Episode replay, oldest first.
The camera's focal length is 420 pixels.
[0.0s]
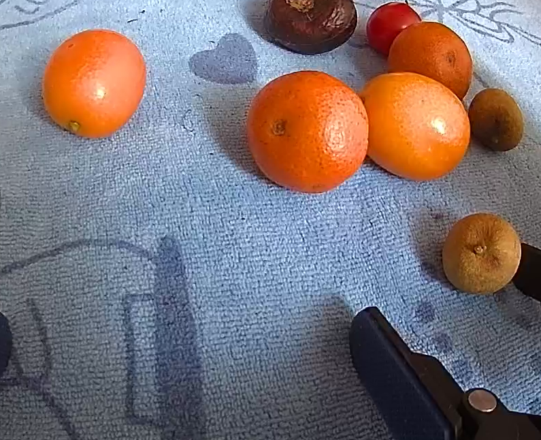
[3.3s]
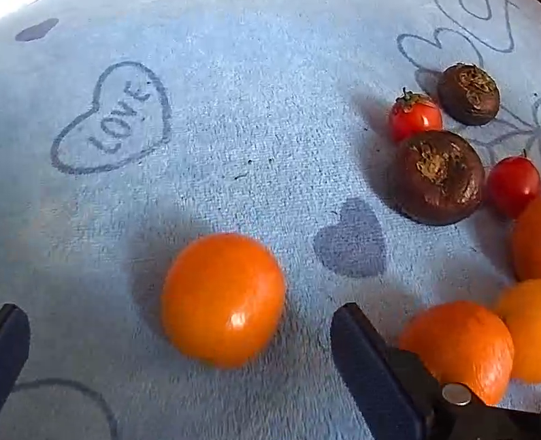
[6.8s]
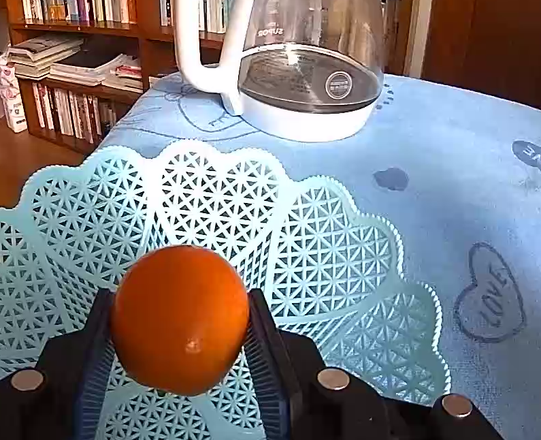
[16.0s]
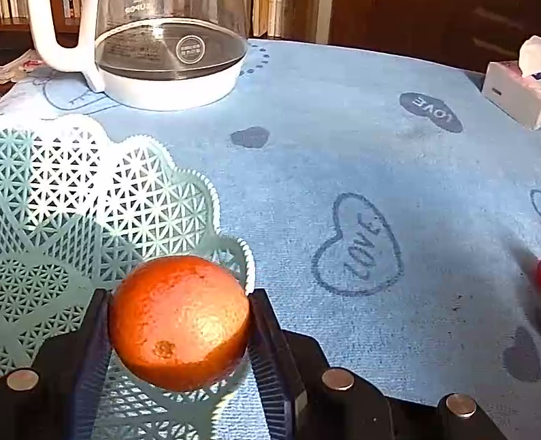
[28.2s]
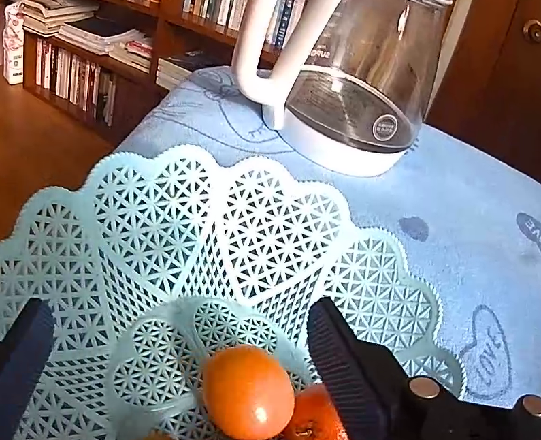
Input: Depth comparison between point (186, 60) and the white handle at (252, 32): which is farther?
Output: point (186, 60)
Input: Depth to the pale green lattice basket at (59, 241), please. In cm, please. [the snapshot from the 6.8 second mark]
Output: roughly 19 centimetres
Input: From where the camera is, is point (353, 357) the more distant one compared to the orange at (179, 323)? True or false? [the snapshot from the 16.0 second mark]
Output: true
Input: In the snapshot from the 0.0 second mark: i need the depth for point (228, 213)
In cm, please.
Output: roughly 13 centimetres
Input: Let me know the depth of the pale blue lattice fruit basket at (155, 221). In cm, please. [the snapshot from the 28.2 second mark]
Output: roughly 21 centimetres
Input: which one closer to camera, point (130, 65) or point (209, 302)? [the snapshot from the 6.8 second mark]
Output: point (209, 302)
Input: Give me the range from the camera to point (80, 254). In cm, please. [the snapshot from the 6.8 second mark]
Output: roughly 20 centimetres
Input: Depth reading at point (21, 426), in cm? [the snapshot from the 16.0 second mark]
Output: roughly 6 centimetres
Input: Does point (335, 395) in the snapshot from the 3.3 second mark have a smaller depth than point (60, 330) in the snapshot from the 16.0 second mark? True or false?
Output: true
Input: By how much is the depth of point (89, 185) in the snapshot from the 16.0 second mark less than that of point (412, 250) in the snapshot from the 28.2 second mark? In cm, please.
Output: 11 centimetres
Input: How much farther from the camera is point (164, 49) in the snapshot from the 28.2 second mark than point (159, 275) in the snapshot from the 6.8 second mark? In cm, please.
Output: 121 centimetres
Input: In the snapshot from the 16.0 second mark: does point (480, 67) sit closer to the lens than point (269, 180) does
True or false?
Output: false
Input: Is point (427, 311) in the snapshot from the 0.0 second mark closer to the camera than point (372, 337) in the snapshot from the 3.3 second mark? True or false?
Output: false
